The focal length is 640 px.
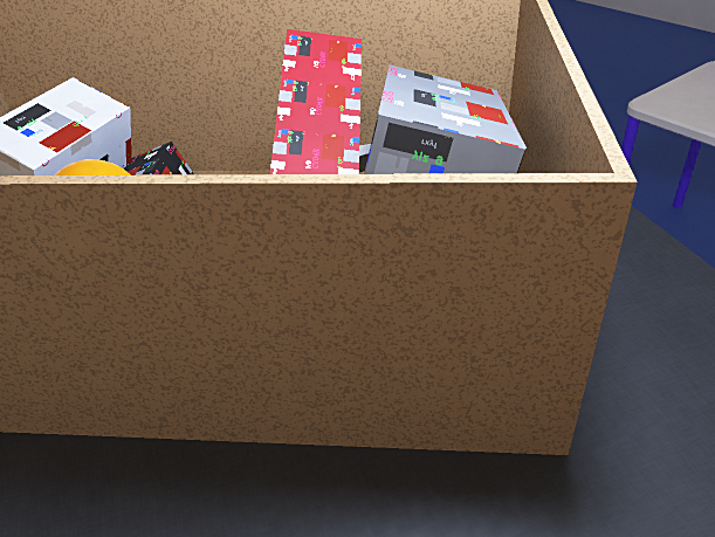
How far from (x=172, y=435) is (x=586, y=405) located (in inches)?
12.17

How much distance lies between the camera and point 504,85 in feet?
2.246

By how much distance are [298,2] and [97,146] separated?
0.826ft

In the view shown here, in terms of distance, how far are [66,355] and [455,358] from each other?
25.7 cm

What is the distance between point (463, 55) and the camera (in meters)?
0.668

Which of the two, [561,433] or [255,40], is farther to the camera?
[255,40]

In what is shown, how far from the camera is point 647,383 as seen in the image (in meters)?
0.491

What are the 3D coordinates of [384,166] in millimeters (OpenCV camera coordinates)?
(18, -69, 433)

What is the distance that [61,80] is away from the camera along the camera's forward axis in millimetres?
724

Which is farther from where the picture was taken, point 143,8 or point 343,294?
point 143,8

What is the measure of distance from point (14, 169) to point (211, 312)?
24.7cm

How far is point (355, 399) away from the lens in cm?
42.7

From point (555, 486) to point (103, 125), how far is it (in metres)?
0.462

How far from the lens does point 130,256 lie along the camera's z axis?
1.197 feet

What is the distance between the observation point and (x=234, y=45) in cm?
68.1

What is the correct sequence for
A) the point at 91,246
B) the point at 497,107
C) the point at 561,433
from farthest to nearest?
the point at 497,107, the point at 561,433, the point at 91,246

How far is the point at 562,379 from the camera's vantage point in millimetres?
398

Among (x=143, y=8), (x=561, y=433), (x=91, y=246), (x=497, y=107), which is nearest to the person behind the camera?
(x=91, y=246)

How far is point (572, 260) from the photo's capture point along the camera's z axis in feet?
1.115

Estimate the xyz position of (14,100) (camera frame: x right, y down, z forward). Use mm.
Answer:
(-403, -198, 745)

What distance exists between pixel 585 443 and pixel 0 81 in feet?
2.373

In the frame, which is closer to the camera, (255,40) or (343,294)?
(343,294)

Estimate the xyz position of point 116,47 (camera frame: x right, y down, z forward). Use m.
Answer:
(-0.264, -0.242, 0.694)
